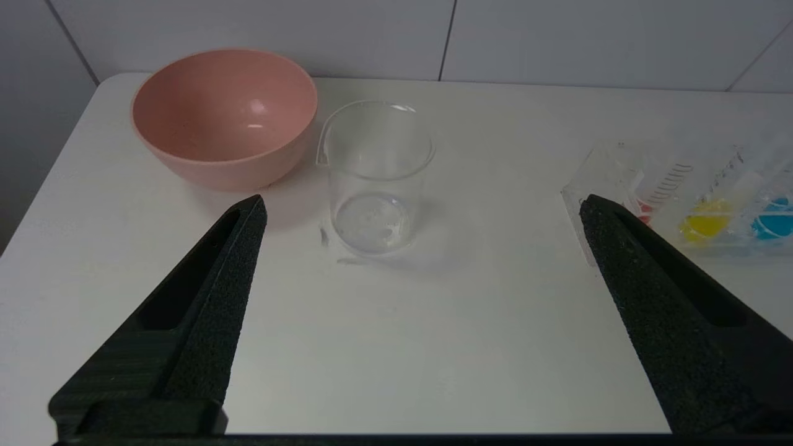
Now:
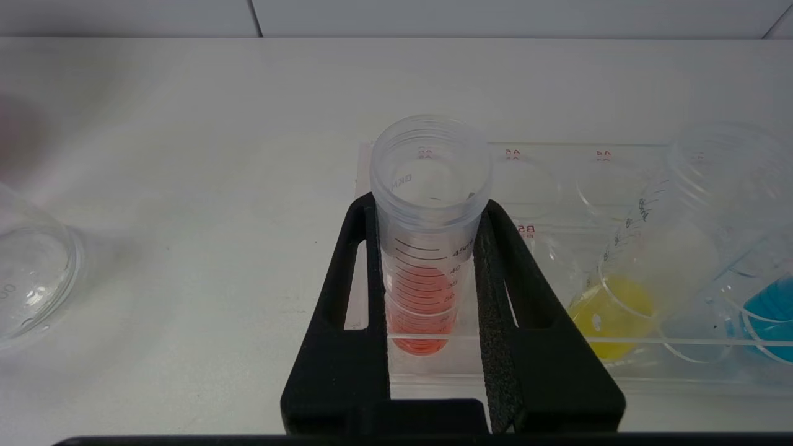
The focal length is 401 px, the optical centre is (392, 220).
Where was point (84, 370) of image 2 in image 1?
[441, 265]
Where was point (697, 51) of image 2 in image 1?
[696, 96]
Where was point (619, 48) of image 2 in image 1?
[655, 94]
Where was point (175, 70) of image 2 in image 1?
[397, 101]
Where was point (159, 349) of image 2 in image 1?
[477, 253]
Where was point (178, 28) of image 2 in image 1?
[393, 74]
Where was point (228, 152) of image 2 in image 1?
[459, 151]
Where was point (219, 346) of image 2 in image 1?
[508, 250]
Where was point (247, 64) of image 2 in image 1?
[442, 99]
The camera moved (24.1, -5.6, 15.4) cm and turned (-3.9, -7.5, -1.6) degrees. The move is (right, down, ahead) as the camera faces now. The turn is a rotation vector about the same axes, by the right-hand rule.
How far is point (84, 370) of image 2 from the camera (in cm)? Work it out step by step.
In image 1: (441, 265)
Lens distortion: small
With the camera's turn undone = (441, 265) rotated by (3.9, 7.5, 1.6) degrees = (494, 240)
Parallax in x = 494 - 84 = 410 px
Pixels from centre = 494 - 392 = 102 px
Depth = (focal length × move right - pixels from centre × move ahead) / parallax = (401 × 24.1 - 102 × 15.4) / 410 = (9664.1 - 1570.8) / 410 = 8093.3 / 410 = 19.7 cm
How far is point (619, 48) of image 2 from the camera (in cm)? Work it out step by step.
In image 1: (655, 94)
Lens distortion: small
With the camera's turn undone = (655, 94) rotated by (3.9, 7.5, 1.6) degrees = (750, 57)
Parallax in x = 750 - 619 = 131 px
Pixels from centre = 750 - 392 = 358 px
Depth = (focal length × move right - pixels from centre × move ahead) / parallax = (401 × 24.1 - 358 × 15.4) / 131 = (9664.1 - 5513.2) / 131 = 4150.9 / 131 = 31.7 cm
